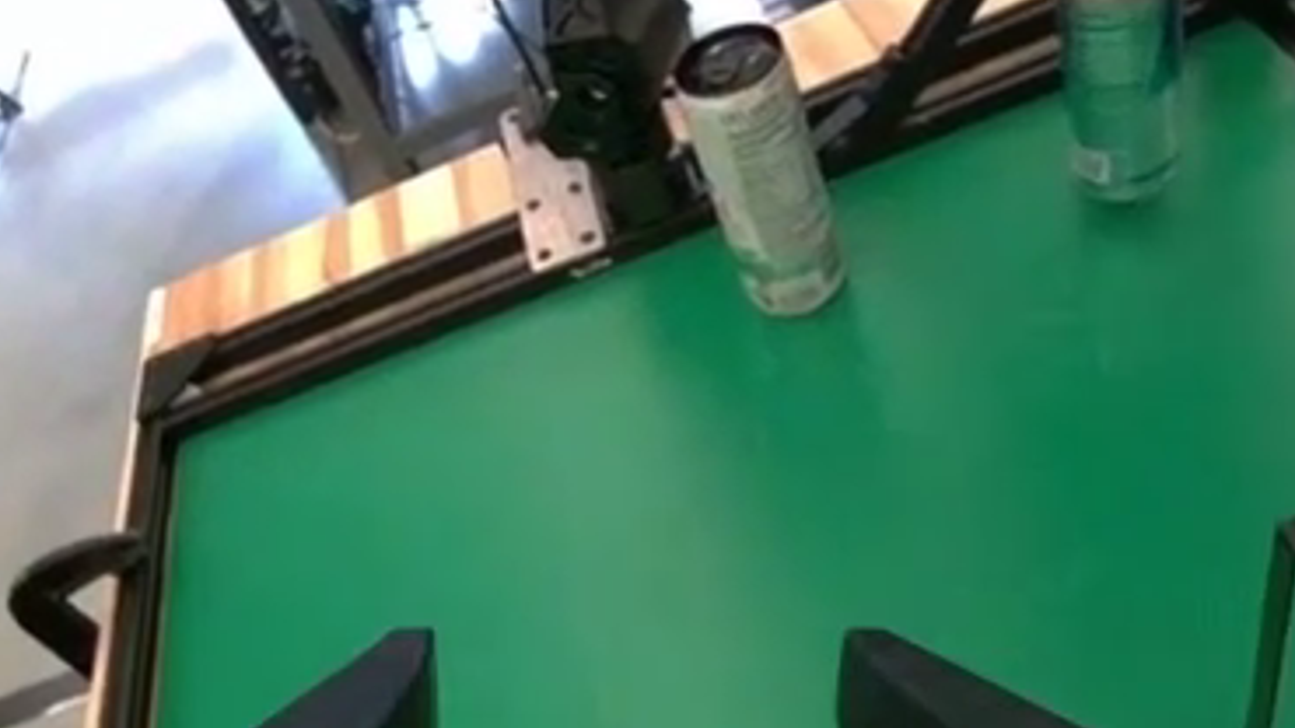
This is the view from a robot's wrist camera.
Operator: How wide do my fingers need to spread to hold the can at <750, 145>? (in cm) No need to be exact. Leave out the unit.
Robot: 5
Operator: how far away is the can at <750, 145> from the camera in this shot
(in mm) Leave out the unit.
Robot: 555
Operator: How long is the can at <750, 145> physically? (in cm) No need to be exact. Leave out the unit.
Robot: 16
